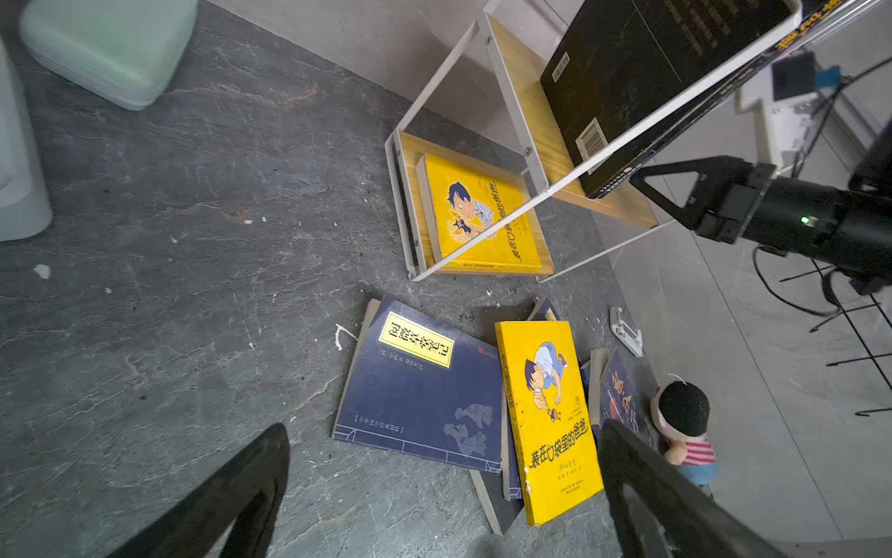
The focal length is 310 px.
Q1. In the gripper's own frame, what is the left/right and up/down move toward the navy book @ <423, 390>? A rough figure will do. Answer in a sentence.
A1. Aligning the claw with the navy book @ <423, 390> in the gripper frame takes 2 centimetres left and 17 centimetres down.

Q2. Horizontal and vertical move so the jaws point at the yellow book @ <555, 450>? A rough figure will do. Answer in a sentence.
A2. The lateral and vertical move bringing the gripper in line with the yellow book @ <555, 450> is 14 centimetres right and 28 centimetres down.

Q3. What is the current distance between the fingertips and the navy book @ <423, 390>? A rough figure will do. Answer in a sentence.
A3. From the end effector fingertips to the navy book @ <423, 390> it is 25 centimetres.

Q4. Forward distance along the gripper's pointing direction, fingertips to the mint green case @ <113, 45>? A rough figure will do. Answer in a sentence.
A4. The mint green case @ <113, 45> lies ahead of the gripper tips, along the gripper axis, by 23 centimetres.

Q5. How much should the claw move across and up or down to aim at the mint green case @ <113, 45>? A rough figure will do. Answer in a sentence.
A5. To face the mint green case @ <113, 45> head-on, the hand should translate 26 centimetres left and 12 centimetres up.

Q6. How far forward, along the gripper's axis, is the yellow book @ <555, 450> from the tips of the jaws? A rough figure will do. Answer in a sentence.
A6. Depth-wise, along the approach, the yellow book @ <555, 450> lies in front of the fingers by 19 centimetres.

